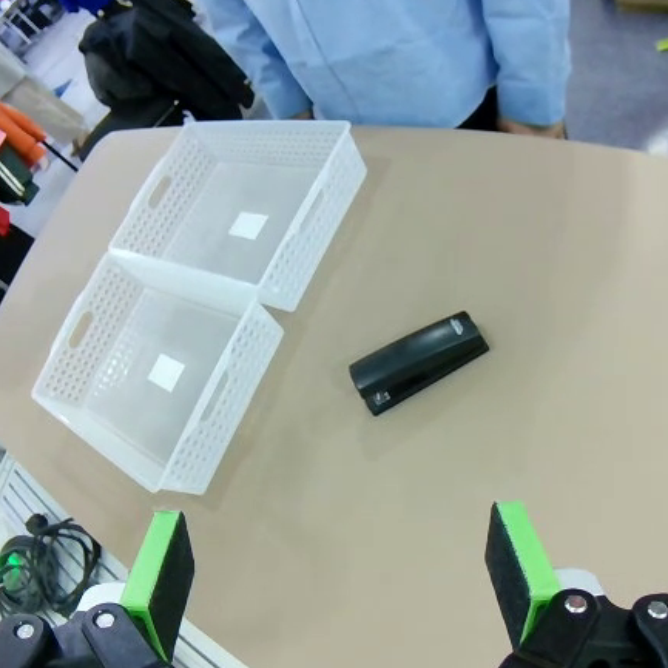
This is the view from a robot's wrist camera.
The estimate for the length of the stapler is 0.112 m.
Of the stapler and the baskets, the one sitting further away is the baskets.
